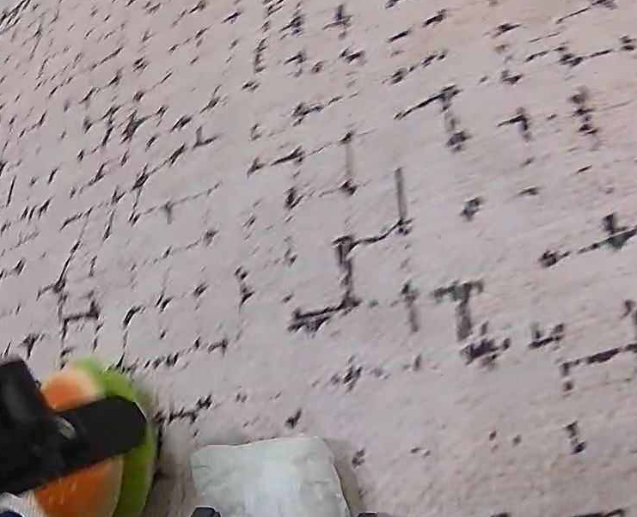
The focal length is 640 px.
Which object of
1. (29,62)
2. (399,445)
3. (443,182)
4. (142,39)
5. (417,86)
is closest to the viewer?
(399,445)

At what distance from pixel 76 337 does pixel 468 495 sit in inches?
7.09

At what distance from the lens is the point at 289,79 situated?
9.80 inches

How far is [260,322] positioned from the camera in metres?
0.205

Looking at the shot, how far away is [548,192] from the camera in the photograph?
0.545ft

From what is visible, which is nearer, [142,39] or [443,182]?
[443,182]

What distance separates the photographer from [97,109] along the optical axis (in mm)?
325

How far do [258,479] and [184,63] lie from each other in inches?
8.78

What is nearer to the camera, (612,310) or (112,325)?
(612,310)

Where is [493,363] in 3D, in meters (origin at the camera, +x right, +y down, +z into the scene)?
(0.044, 0.026, 0.157)

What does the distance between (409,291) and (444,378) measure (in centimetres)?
2.8

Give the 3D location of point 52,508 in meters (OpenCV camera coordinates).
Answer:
(-0.089, 0.081, 0.189)

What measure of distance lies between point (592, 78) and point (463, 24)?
55 millimetres

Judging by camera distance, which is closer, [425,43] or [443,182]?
[443,182]

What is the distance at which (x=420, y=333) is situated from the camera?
0.173 metres

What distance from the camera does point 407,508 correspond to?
15.4 cm

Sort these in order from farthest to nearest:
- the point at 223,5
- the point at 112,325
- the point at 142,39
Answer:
the point at 142,39, the point at 223,5, the point at 112,325

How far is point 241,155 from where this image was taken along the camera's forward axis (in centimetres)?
24.5

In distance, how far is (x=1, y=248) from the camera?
1.074 feet

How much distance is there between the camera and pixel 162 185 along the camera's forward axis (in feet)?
0.867

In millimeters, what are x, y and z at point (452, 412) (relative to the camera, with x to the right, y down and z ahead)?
(35, 39, 159)

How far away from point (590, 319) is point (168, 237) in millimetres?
163
